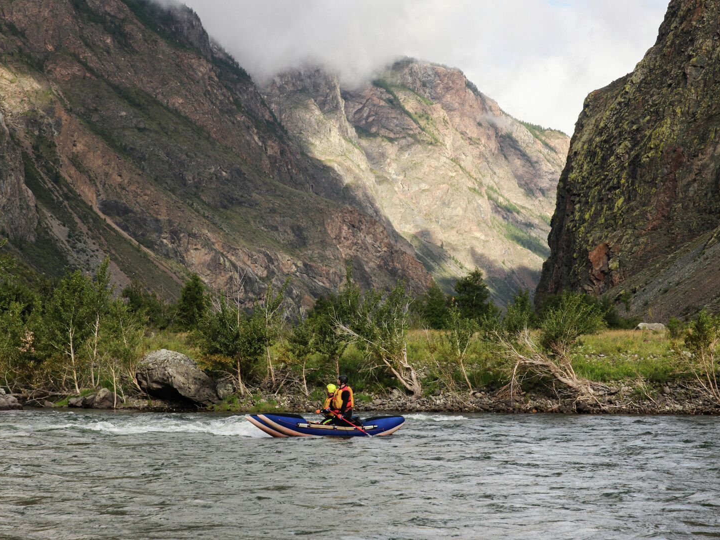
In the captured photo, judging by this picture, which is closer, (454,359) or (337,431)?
(337,431)

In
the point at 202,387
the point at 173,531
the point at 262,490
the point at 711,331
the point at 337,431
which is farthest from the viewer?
the point at 202,387

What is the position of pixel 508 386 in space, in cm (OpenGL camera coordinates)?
(950, -750, -4332)

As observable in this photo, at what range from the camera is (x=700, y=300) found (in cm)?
7322

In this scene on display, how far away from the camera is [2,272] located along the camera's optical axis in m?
55.7

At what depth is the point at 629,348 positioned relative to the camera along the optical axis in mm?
49022

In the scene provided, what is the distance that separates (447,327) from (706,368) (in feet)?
76.9

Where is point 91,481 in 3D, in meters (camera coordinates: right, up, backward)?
(-7.75, -6.12, -19.41)

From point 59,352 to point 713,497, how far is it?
154 ft

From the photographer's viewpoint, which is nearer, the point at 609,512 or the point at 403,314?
the point at 609,512

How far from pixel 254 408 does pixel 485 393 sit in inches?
616

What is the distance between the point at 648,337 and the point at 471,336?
15.6 m

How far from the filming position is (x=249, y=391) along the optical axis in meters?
48.6

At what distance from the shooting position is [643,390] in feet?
132

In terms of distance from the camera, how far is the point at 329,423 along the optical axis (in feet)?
104

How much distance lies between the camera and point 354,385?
160 feet

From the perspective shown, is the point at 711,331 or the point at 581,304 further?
the point at 581,304

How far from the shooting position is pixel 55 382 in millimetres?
54066

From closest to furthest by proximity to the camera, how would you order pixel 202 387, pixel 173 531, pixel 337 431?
1. pixel 173 531
2. pixel 337 431
3. pixel 202 387

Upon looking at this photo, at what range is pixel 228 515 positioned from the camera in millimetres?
15711

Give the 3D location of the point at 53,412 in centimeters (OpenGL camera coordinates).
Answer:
(-1980, -920, -4344)

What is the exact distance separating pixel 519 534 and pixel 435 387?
32.7m

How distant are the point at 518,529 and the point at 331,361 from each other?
118ft
